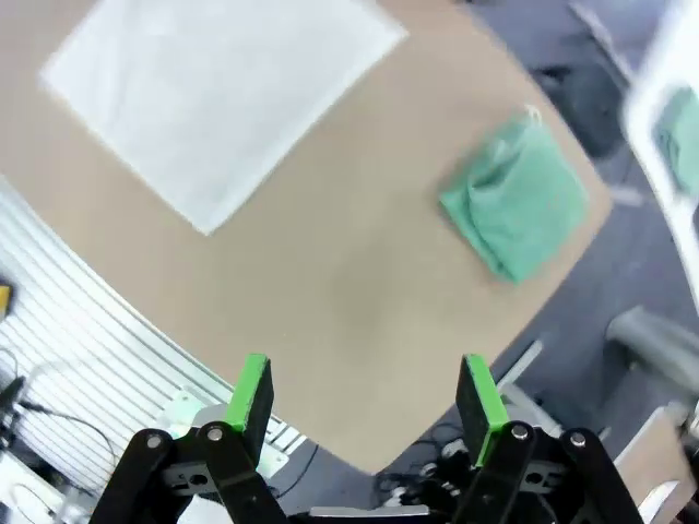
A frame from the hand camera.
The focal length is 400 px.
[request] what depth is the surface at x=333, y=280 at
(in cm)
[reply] About 49.3 cm from the camera.
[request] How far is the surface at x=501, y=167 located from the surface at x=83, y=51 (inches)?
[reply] I get 22.2 in.
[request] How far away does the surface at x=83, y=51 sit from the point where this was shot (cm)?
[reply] Maybe 36.6 cm.
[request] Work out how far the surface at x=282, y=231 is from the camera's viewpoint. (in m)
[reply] Roughly 0.468 m.
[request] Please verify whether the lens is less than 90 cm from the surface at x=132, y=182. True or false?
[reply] True
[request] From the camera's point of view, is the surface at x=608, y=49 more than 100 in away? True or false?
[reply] False
